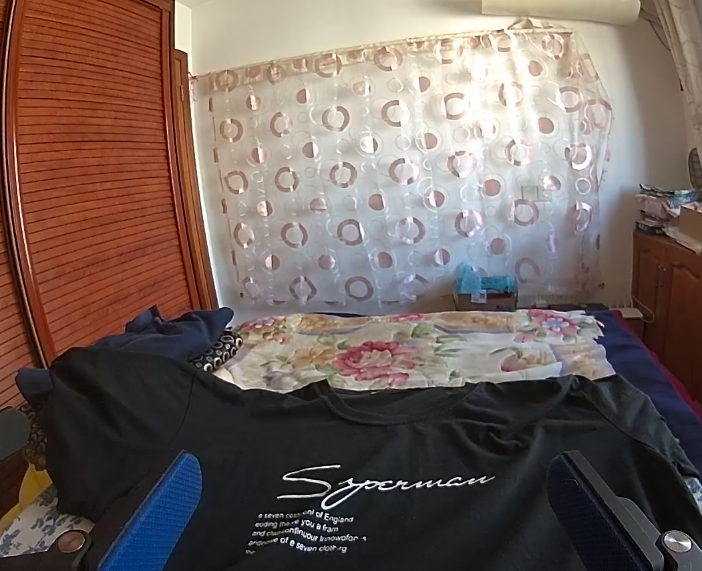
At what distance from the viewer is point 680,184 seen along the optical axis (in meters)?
1.622

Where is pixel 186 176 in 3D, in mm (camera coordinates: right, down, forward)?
(-589, -398, 1372)

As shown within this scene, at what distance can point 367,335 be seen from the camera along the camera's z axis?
55.28 inches

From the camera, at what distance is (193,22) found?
2023 mm

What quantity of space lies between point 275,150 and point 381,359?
138.8cm

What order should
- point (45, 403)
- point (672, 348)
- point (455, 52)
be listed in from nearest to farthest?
point (45, 403) → point (672, 348) → point (455, 52)

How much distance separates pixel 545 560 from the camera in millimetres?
214

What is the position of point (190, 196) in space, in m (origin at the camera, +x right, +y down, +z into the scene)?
(-0.583, -0.331, 1.413)

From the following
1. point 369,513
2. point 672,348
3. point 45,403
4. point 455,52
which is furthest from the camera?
point 455,52

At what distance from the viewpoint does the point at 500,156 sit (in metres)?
1.874

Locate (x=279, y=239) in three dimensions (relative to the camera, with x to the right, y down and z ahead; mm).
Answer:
(-389, -252, 2237)

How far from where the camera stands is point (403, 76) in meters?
1.881

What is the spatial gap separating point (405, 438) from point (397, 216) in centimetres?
176.8

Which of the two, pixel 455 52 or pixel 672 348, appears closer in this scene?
pixel 672 348

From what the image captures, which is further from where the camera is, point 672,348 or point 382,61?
point 382,61

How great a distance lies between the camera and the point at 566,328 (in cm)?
123.1

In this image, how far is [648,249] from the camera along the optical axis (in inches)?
64.04

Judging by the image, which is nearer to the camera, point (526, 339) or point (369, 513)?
point (369, 513)

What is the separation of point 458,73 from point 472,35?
0.235 m

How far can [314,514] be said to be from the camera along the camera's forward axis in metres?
0.304

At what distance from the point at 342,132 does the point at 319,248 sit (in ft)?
2.051

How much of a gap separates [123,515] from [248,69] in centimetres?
237.2

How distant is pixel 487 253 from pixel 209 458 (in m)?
1.865
